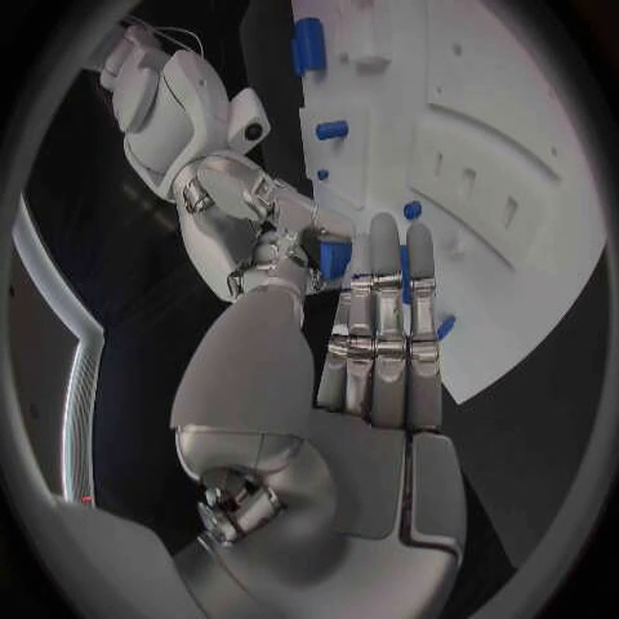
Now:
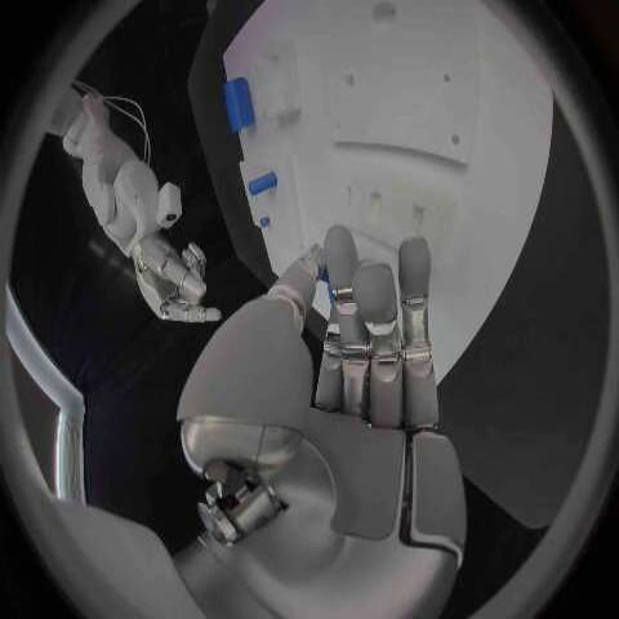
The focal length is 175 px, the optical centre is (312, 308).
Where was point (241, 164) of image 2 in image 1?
[301, 110]
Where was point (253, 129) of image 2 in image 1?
[322, 75]
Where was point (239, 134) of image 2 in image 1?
[302, 78]
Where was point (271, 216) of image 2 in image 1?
[331, 170]
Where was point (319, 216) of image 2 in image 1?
[393, 179]
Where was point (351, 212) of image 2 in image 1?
[436, 183]
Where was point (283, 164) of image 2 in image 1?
[356, 116]
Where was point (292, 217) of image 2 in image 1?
[359, 174]
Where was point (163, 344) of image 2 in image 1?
[187, 291]
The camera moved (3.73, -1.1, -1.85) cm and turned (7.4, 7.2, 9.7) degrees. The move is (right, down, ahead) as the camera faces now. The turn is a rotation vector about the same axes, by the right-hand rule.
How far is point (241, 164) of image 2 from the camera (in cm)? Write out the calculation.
Match in image 1: (301, 110)
Lens distortion: too large to triangulate
Estimated depth: about 24.0 cm
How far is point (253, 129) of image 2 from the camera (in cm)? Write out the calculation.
Match in image 1: (322, 75)
Lens distortion: too large to triangulate
Estimated depth: about 19.1 cm
